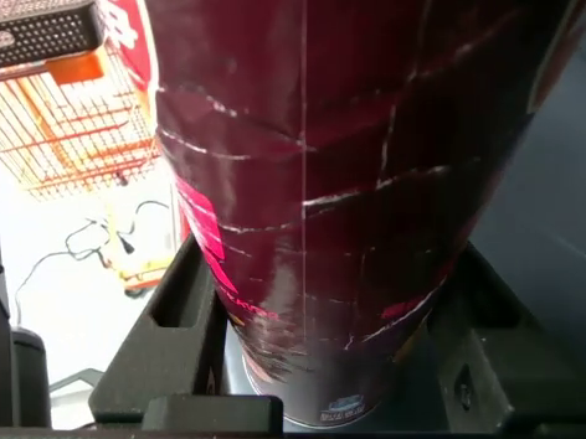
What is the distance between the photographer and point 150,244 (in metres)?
1.343

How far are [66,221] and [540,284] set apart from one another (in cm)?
151.3

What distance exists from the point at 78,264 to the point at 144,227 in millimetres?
233

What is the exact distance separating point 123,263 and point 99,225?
20.1cm

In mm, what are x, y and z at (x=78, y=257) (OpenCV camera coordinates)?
(-689, 122, 1300)

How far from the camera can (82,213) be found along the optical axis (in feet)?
4.615

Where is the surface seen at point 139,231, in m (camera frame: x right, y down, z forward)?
(-0.525, 0.040, 1.385)

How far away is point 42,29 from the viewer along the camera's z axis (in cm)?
57.9

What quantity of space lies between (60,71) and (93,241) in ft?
2.692

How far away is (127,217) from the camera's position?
55.81 inches

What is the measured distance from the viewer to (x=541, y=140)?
24.9 centimetres

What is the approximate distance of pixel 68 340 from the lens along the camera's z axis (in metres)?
1.126

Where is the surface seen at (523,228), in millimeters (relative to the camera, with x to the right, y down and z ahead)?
(121, 5, 212)

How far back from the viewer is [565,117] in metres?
0.259

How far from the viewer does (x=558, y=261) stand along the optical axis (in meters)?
0.198

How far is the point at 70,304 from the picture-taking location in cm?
120.2
